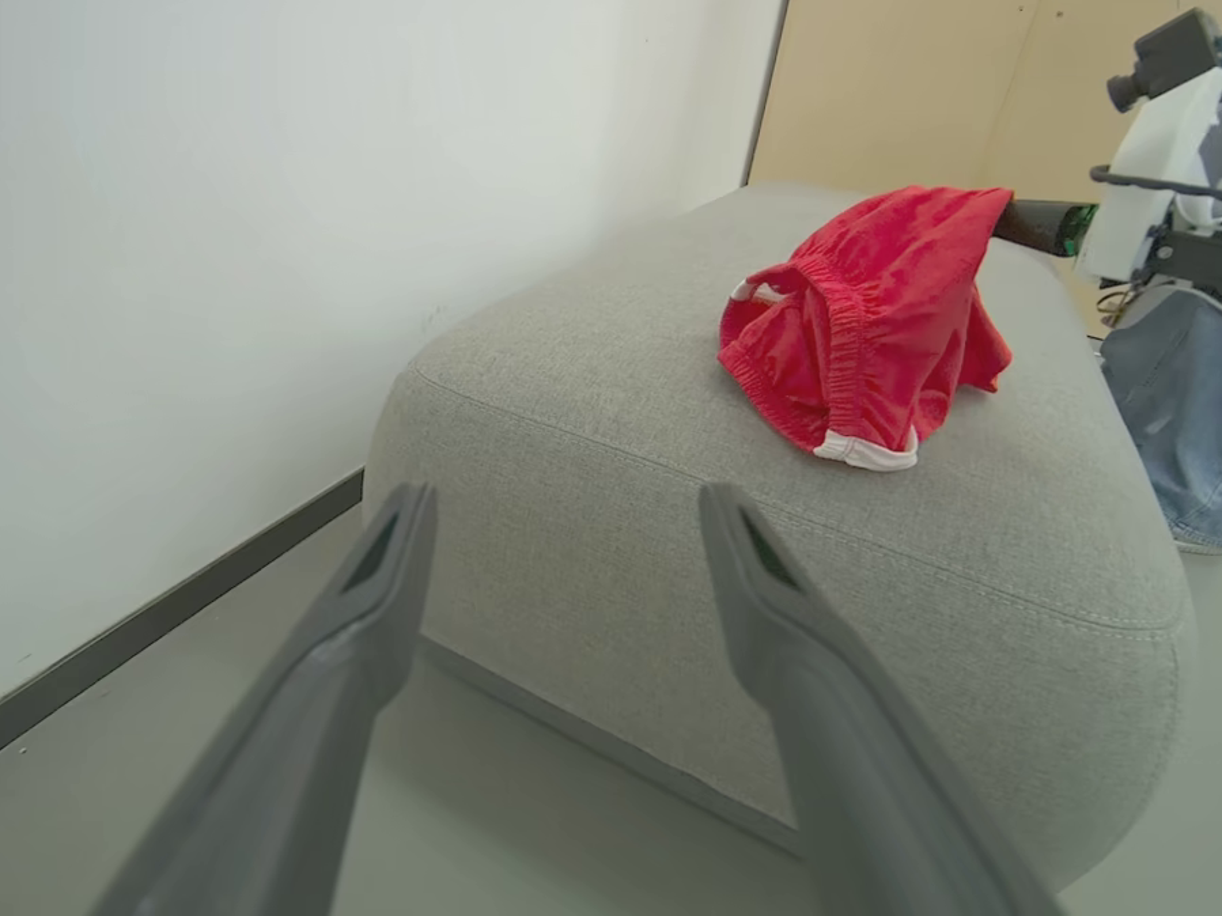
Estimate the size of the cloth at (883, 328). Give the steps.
Actual size ≈ 18.0 cm
Endpoints: (721, 328), (994, 328)
Size in pixels = 994 - 721 = 273 px
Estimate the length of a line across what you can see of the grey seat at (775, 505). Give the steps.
Actual size ≈ 52.1 cm
Endpoints: (396, 386), (1192, 637)
Size in pixels = sqrt((1192 - 396)^2 + (637 - 386)^2) = 835 px
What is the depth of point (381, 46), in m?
0.662
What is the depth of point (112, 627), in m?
0.622
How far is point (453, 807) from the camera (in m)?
0.562
